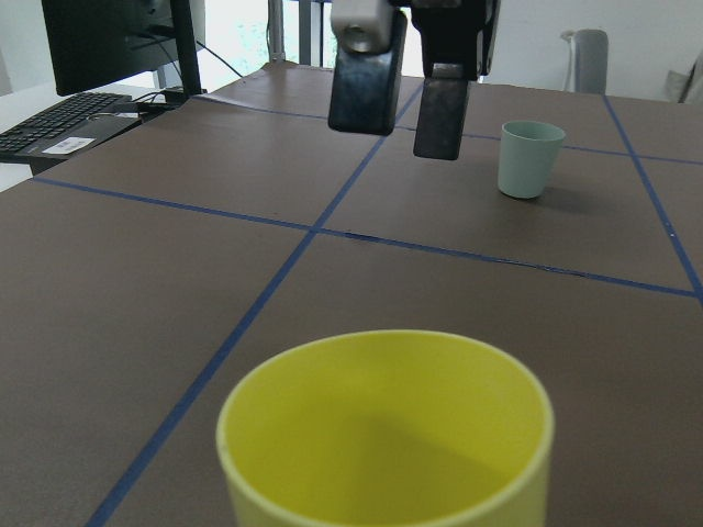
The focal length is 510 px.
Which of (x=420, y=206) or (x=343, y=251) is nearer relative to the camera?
(x=343, y=251)

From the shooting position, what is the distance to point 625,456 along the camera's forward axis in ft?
1.057

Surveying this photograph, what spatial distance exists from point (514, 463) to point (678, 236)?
0.545 m

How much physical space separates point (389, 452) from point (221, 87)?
3.291 ft

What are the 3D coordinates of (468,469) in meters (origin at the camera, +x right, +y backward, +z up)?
(0.033, -0.142, -0.057)

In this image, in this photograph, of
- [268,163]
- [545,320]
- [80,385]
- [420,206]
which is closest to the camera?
[80,385]

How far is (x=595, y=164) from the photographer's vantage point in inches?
28.78

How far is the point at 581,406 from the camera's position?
1.173 ft

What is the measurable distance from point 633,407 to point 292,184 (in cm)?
45.3

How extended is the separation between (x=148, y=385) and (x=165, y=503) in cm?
10.1

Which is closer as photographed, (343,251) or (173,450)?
(173,450)

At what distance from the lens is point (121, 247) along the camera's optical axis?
20.57 inches

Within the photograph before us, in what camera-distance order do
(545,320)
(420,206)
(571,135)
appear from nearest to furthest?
(545,320)
(420,206)
(571,135)

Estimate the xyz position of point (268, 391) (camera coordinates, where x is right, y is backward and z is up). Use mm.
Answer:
(-23, -142, -35)

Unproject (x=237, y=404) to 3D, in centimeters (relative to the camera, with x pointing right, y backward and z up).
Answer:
(-2.9, -13.2, -3.6)

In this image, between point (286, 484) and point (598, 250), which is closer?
point (286, 484)

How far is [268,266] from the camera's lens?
0.498 m

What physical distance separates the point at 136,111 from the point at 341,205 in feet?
1.685

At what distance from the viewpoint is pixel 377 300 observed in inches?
17.96

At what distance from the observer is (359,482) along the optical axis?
152mm

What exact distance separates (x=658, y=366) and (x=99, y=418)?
0.409 m

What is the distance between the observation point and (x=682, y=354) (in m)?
0.404

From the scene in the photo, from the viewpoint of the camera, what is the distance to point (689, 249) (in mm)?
538
